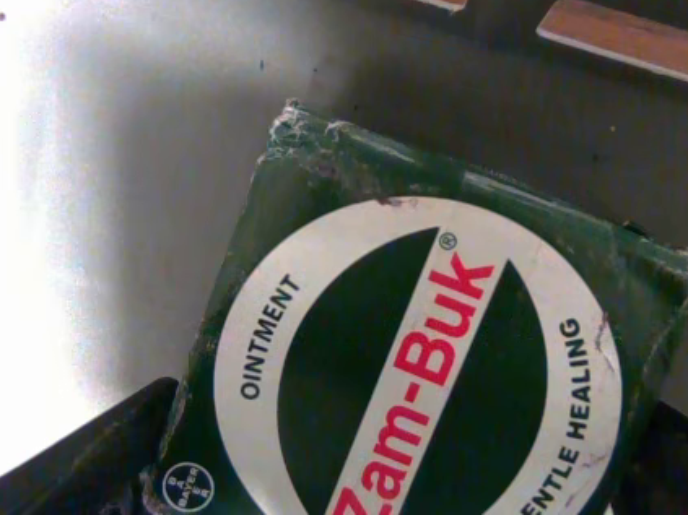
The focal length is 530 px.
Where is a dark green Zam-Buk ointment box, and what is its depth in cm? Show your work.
Pixel: (428, 361)
Endpoints: (210, 301), (629, 452)
Size in the image = √((629 − 210)² + (452 − 301)²) = 445 px
Actual size ≈ 6.3 cm
Depth = focal length × actual size ÷ size in the image = 530 × 6.3 ÷ 445 = 7.5 cm
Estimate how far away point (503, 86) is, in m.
0.093
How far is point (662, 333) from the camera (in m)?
0.073
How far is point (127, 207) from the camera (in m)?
0.102
